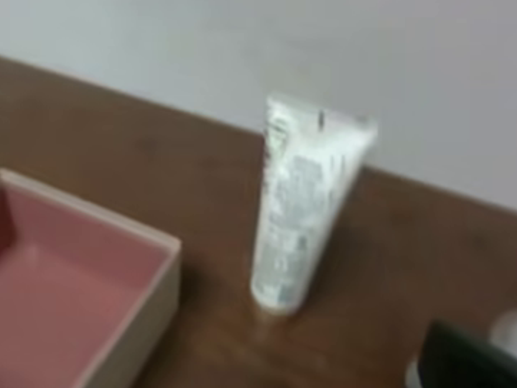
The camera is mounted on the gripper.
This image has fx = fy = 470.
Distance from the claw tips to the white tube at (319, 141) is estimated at 0.243 meters.
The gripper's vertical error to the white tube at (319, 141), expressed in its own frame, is 0.034 meters down.
